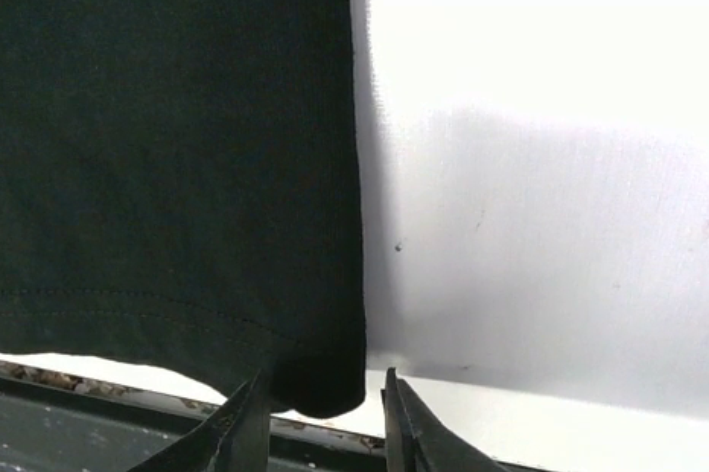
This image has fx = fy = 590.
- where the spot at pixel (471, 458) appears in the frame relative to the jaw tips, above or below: below
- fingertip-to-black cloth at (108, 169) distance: 76 mm
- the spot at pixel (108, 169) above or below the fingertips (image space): above
